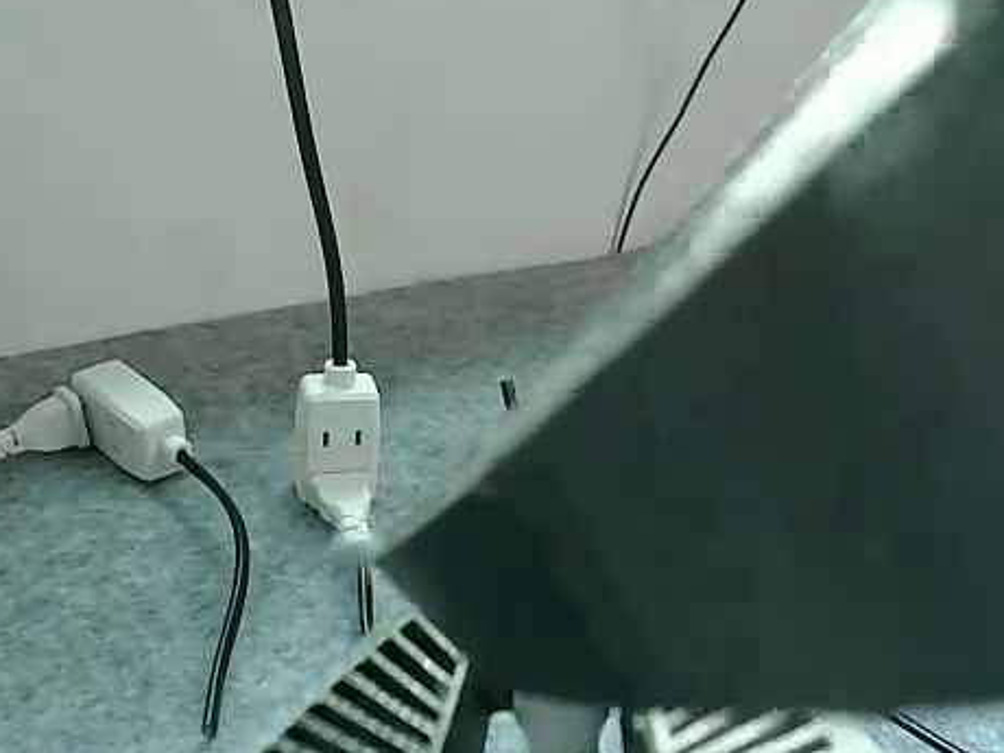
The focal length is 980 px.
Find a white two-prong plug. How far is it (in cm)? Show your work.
Pixel: (339, 400)
Edges: (337, 367), (337, 529)
Span in pixels = 529 − 367 = 162 px
True span ≈ 5.9 cm
Distance from the camera = focal length × true span / span in pixels = 980 × 5.9 / 162 = 35.7 cm
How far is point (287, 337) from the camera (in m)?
0.501
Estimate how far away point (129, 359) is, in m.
0.451
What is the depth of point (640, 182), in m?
0.684
